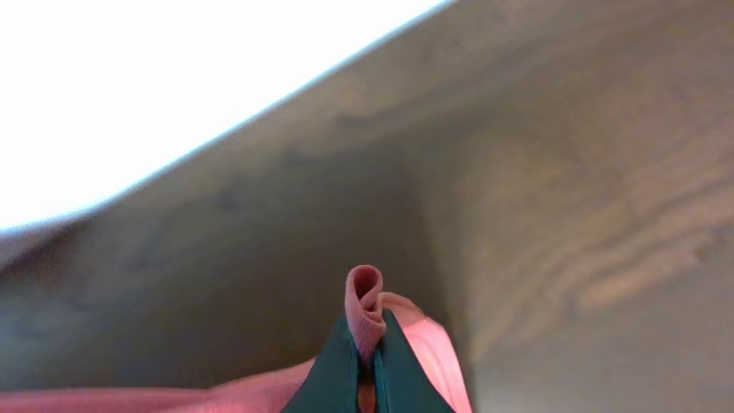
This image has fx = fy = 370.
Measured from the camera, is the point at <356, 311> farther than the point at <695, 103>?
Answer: no
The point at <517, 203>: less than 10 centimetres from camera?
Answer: no
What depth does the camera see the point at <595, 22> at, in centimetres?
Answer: about 36.9 centimetres
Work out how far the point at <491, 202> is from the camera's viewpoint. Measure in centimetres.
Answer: about 35.4 centimetres
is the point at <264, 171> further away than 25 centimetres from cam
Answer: yes
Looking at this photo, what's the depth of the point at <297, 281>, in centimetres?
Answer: about 39.3 centimetres
